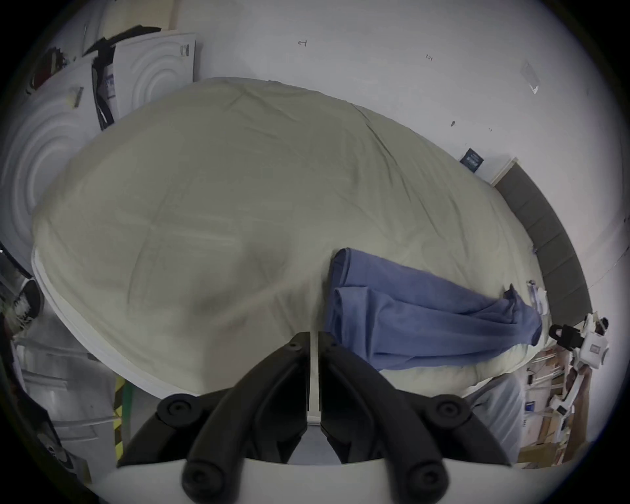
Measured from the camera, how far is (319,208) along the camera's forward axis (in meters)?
0.250

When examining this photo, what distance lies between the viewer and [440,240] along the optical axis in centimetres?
30.0

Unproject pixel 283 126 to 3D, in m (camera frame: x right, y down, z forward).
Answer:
(-0.072, -0.288, 0.360)

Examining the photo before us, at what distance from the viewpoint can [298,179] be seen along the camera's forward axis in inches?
10.70

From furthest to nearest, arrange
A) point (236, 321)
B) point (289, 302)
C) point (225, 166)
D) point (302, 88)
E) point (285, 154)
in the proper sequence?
point (302, 88), point (285, 154), point (225, 166), point (289, 302), point (236, 321)

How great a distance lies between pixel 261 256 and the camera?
0.193m

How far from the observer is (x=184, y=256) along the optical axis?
167mm

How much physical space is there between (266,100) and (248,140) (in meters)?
0.302

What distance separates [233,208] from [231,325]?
0.459 feet

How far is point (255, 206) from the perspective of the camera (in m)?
0.225

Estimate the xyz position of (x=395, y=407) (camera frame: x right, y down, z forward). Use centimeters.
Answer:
(2.6, 5.0, 4.3)

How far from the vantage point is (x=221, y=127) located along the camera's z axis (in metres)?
0.307

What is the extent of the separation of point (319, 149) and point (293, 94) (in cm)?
48.0

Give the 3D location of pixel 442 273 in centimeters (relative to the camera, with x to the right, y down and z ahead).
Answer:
(20.6, 3.3, 25.8)

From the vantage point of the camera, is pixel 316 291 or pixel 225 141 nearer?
pixel 316 291

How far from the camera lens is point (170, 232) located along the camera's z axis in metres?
0.174

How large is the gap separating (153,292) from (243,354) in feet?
0.364

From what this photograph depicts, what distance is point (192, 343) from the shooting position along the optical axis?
13.0 cm

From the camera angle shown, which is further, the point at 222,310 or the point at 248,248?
the point at 248,248

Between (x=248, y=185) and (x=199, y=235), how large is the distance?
0.330 ft

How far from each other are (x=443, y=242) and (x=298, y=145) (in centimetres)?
33.5

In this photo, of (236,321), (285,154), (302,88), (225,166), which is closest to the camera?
(236,321)

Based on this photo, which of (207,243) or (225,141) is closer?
(207,243)
